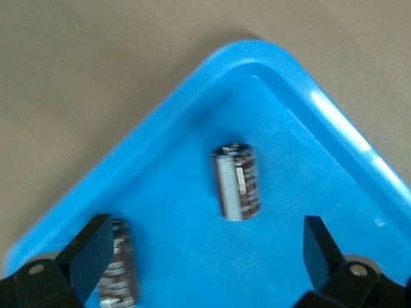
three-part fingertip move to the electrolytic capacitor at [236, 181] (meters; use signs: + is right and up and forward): (+0.02, +0.01, +0.05)
